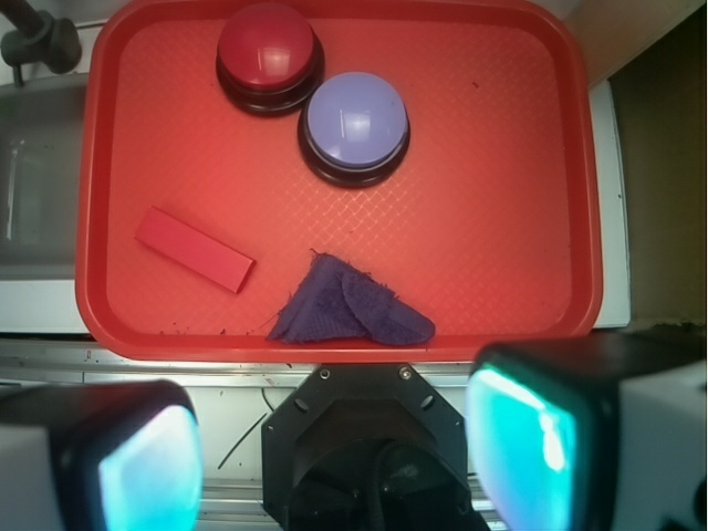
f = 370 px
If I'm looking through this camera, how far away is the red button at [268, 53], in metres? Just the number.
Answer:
0.257
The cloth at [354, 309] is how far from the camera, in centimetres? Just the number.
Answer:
26.4
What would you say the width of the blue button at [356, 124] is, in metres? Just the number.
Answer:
0.076
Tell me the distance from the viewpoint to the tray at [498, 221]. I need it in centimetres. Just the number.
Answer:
28.8
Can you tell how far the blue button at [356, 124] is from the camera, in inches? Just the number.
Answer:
10.1
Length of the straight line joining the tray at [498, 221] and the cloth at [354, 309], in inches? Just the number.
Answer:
5.4
